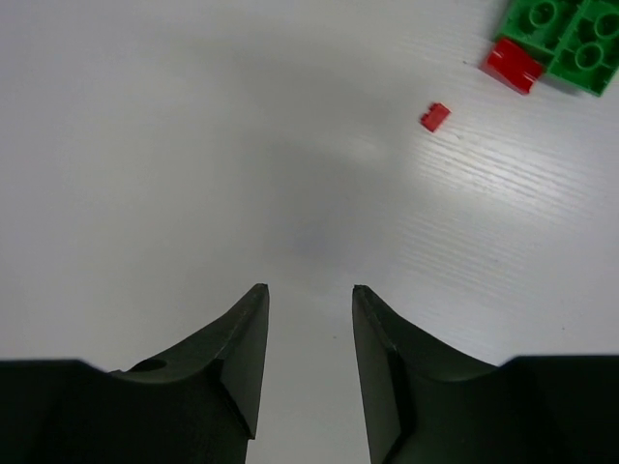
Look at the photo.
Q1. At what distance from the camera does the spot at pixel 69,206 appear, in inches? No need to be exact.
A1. Approximately 12 in

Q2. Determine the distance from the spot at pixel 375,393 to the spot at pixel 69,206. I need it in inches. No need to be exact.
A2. Approximately 12 in

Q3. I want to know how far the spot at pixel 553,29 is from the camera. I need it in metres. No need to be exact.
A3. Approximately 0.20 m

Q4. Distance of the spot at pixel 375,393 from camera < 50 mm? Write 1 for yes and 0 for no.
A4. 0

